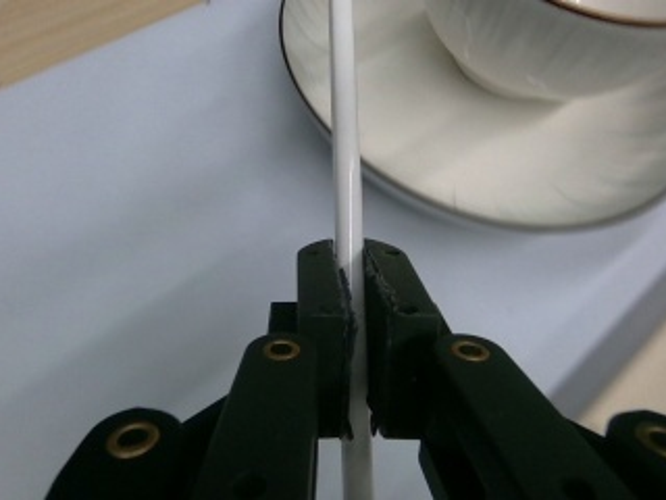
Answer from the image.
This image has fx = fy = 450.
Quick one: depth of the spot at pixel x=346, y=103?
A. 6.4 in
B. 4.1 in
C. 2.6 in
B. 4.1 in
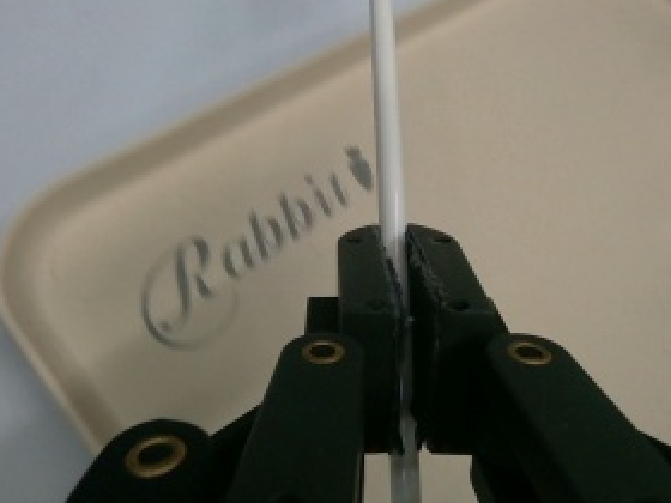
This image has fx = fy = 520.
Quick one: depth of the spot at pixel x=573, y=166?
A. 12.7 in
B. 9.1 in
B. 9.1 in
